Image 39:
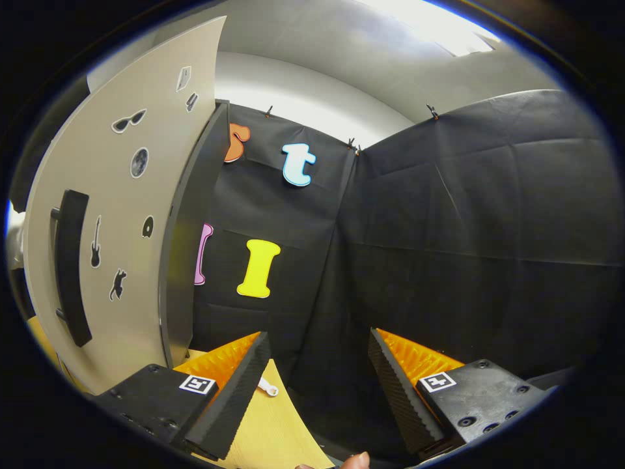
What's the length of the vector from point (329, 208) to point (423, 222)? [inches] 23.4 inches
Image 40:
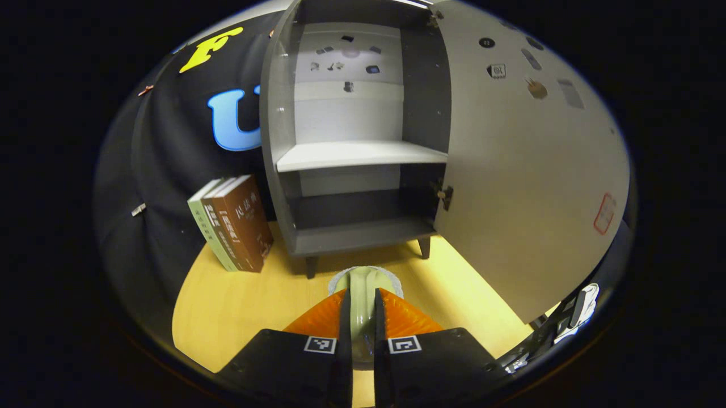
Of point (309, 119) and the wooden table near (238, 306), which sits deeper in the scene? Point (309, 119)
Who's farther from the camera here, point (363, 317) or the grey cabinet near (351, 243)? The grey cabinet near (351, 243)
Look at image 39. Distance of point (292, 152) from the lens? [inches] 41.9 inches
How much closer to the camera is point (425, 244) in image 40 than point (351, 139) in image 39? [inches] 33.6 inches
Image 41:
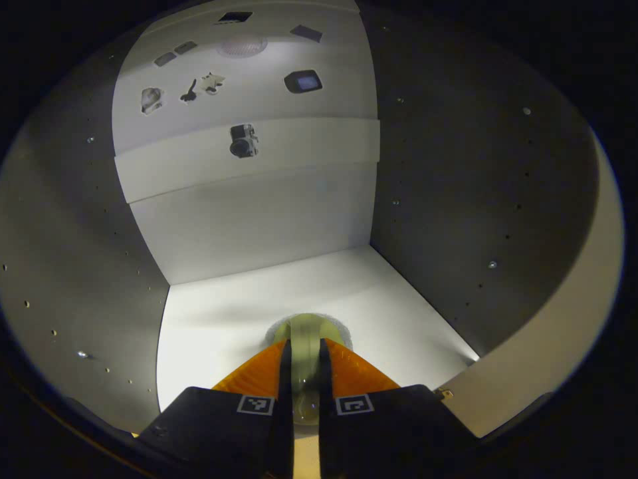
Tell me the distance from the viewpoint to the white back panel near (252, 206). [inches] 10.5 inches
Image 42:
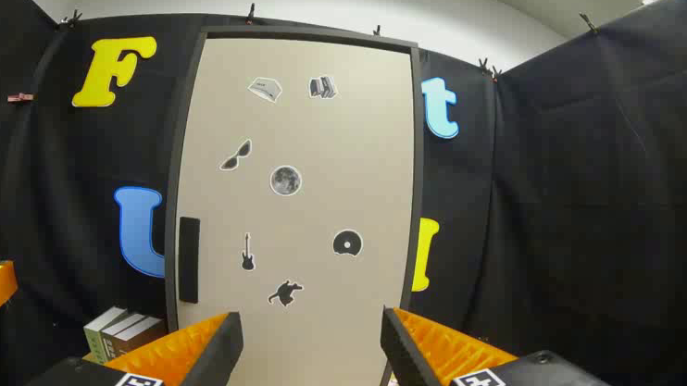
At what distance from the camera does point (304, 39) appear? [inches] 17.1 inches
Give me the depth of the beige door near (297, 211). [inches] 16.3 inches
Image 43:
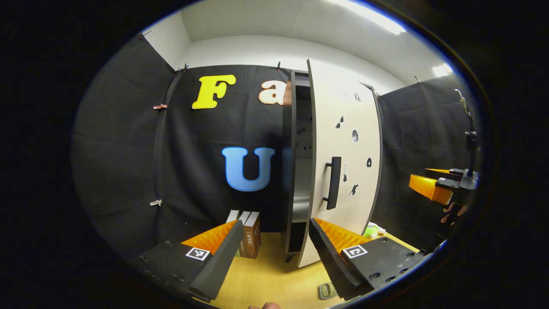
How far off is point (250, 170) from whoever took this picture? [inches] 32.7 inches
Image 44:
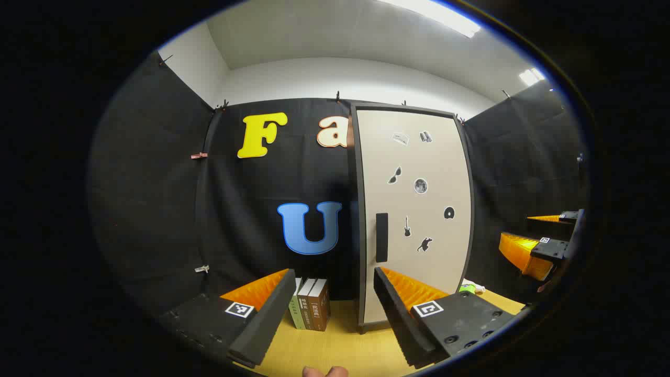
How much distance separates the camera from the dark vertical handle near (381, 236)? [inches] 15.1 inches
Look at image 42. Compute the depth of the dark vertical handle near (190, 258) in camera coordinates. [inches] 14.8 inches
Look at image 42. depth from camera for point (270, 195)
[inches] 16.1 inches
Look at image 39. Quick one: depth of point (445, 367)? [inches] 2.8 inches
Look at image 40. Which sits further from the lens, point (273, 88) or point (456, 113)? Point (456, 113)
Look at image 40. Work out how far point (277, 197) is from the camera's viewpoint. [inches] 11.7 inches
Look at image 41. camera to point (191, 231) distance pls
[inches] 9.9 inches
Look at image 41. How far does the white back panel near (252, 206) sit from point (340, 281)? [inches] 6.7 inches
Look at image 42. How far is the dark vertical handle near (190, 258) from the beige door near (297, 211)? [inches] 6.9 inches
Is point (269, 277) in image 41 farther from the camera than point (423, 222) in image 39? No
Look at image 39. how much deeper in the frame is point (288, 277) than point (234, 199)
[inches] 6.2 inches
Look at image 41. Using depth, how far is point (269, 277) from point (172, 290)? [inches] 6.5 inches
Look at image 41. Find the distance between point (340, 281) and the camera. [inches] 11.8 inches
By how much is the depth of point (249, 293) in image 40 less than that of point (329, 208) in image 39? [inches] 33.6 inches
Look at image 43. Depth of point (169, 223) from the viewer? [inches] 23.7 inches
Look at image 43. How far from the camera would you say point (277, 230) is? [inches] 33.6 inches
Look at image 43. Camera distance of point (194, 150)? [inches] 28.7 inches
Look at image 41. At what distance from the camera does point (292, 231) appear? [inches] 12.3 inches
